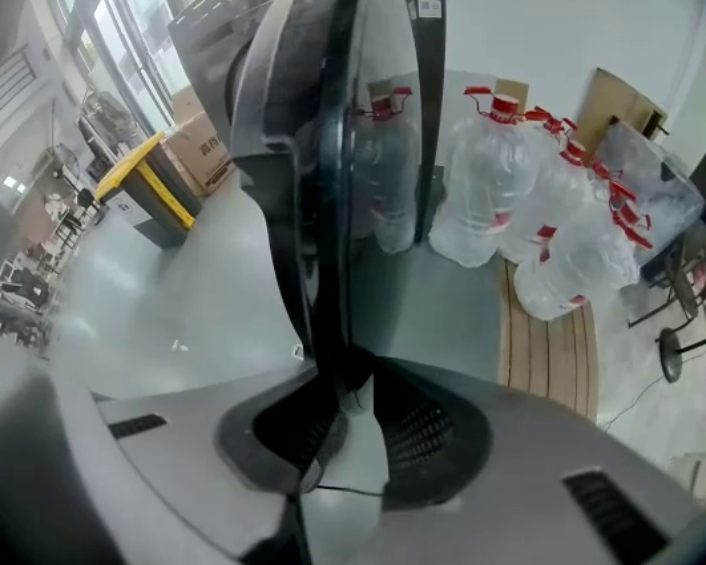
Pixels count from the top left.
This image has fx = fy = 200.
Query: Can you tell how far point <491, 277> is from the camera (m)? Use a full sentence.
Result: Looking through the camera, point <491, 277> is about 0.660 m away.
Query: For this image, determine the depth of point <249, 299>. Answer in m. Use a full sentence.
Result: Point <249, 299> sits 0.772 m from the camera.
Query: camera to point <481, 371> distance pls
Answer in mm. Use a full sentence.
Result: The camera sees point <481, 371> at a depth of 543 mm.
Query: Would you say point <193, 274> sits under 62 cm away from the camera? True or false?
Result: false
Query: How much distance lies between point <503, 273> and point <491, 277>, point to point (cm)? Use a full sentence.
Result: Between point <503, 273> and point <491, 277>, the distance is 15.5 cm.
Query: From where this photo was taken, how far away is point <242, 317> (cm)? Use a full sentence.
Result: The distance from the camera to point <242, 317> is 73.8 cm.
